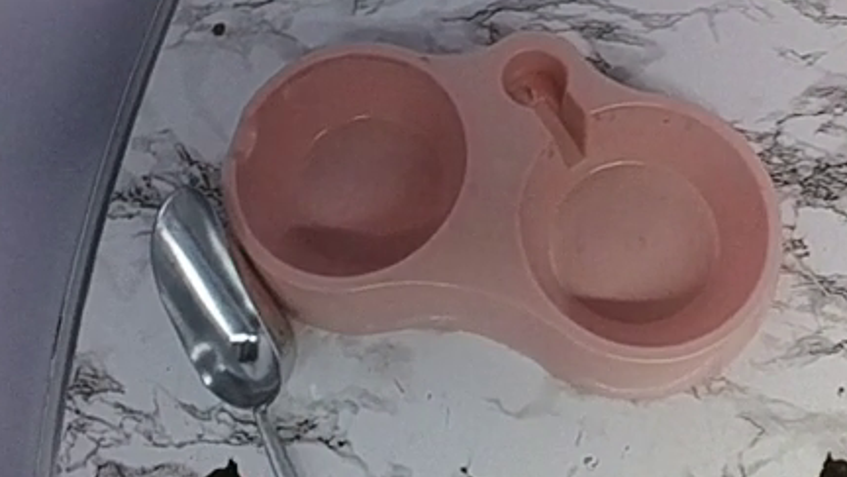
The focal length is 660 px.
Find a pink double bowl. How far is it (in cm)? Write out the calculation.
Location: (536, 205)
Edges: (475, 333), (543, 36)
Span in pixels = √((543 − 475)² + (333 − 36)²) = 305 px
Physical span ≈ 15.8 cm
Distance from the camera = focal length × physical span ÷ span in pixels = 660 × 15.8 ÷ 305 = 34.2 cm
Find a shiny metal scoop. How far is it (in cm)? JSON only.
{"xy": [234, 336], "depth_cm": 29.9}
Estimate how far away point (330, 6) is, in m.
0.421
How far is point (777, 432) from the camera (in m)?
0.318
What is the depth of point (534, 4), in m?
0.420
